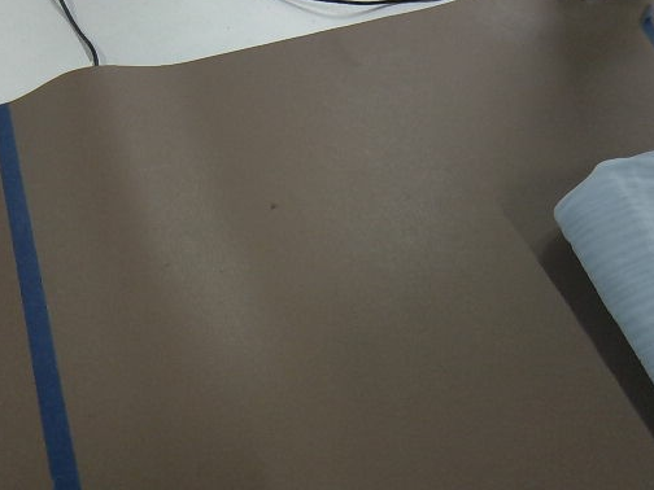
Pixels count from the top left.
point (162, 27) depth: 0.532 metres.
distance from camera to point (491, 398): 0.264 metres.
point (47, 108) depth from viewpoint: 0.335 metres.
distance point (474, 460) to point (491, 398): 0.029 metres.
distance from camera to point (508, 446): 0.253 metres.
